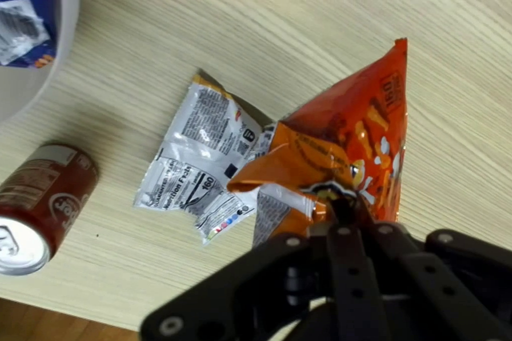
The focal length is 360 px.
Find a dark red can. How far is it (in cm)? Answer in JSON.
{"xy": [35, 200], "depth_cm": 25.1}
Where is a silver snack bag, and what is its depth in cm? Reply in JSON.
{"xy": [204, 140], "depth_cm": 30.6}
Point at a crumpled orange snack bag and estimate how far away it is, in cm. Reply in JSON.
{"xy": [377, 130], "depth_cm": 16.2}
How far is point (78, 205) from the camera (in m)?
0.291
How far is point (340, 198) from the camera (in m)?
0.152
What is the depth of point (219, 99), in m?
0.301
